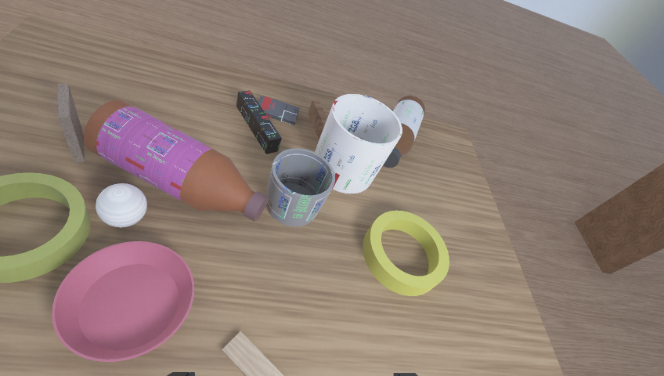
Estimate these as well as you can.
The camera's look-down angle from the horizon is 47 deg.
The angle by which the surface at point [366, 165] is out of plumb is 1 deg.
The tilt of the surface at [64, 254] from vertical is 0 deg.
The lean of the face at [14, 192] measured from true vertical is 0 deg.
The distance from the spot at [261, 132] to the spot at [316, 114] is 0.10 metres.
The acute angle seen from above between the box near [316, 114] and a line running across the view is 70 deg.
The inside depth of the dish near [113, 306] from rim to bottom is 0.02 metres.
